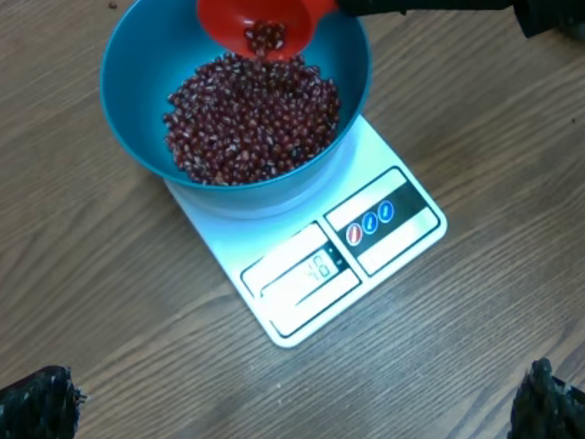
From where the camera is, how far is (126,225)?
36.9 centimetres

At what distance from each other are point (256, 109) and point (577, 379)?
28.8 cm

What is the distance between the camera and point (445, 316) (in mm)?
327

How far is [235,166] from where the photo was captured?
1.041 ft

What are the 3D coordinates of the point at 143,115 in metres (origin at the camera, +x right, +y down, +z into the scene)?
(-0.103, -0.072, 0.325)

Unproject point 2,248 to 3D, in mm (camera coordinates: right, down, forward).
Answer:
(-230, 23, 370)

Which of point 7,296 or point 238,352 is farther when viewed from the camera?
point 7,296

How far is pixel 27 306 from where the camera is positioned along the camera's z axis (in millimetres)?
352

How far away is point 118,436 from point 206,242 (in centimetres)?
14.6

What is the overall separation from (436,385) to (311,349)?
0.089 m

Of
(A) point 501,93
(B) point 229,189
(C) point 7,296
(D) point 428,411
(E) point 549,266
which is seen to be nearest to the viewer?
(B) point 229,189

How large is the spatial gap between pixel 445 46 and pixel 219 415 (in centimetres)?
34.9

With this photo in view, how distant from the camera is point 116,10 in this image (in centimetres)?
44.1

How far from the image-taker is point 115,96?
29.4cm

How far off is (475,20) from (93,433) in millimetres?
450

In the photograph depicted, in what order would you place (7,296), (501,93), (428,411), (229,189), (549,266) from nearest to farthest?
(229,189) < (428,411) < (549,266) < (7,296) < (501,93)

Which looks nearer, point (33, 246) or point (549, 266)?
point (549, 266)

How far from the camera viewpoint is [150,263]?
35.6 cm

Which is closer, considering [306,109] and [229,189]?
[229,189]

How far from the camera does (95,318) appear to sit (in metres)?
0.345

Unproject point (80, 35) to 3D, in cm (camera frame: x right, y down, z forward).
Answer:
(-19.6, -17.1, 43.5)

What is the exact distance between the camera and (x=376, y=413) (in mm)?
309

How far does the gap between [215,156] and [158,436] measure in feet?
0.642
